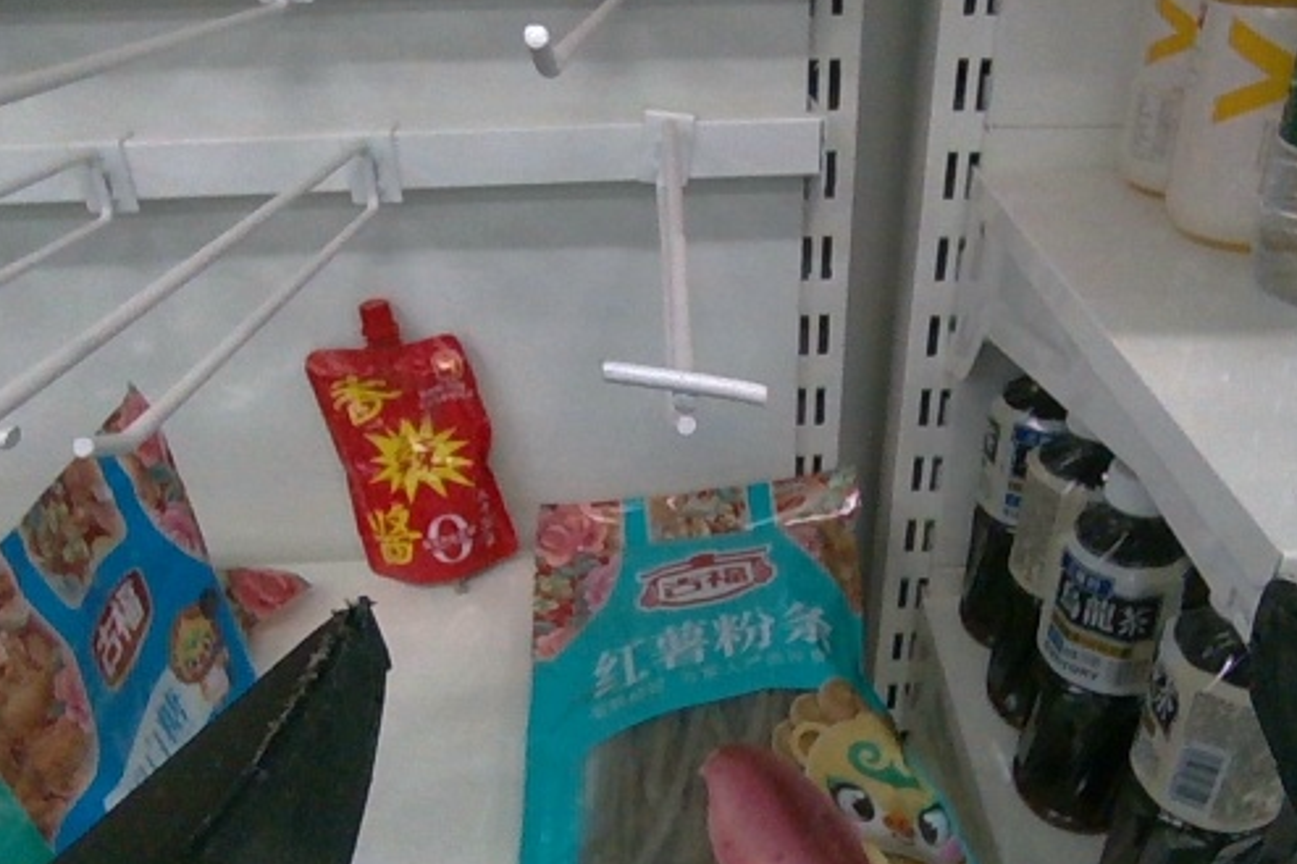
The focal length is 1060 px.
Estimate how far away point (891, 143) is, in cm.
59.7
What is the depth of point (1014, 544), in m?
0.579
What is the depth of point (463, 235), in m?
0.567
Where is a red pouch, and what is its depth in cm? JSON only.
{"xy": [410, 463], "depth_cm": 61.5}
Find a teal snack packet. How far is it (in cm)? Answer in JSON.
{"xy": [746, 812], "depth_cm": 43.7}
